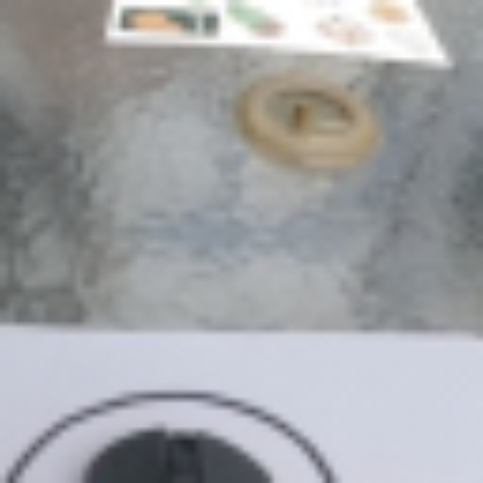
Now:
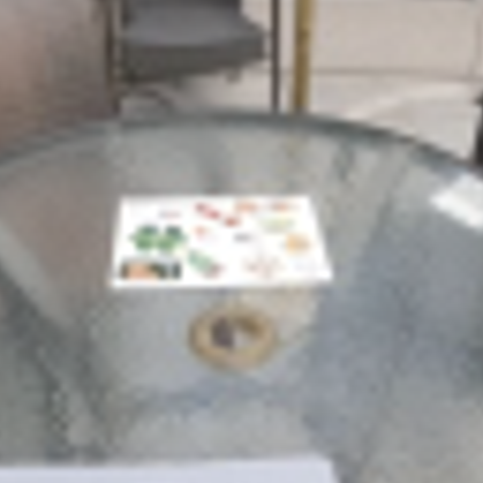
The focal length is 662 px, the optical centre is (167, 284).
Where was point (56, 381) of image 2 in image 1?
[6, 173]
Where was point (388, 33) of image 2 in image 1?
out of view
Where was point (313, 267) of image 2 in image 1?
[416, 43]
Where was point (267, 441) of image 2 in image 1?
[380, 296]
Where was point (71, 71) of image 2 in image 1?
out of view
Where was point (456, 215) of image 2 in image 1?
out of view
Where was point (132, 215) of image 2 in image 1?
out of view
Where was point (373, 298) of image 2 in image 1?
out of view
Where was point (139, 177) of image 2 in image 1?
out of view
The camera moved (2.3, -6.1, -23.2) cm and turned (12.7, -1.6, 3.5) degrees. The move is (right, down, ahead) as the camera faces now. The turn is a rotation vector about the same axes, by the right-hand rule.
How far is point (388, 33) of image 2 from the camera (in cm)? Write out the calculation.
Same point in image 1: out of view, so can't triangulate
Depth by eye ≈ 289.8 cm
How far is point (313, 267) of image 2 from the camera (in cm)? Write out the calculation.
Same point in image 1: (416, 43)
Lens distortion: too large to triangulate
Depth by eye ≈ 65.4 cm
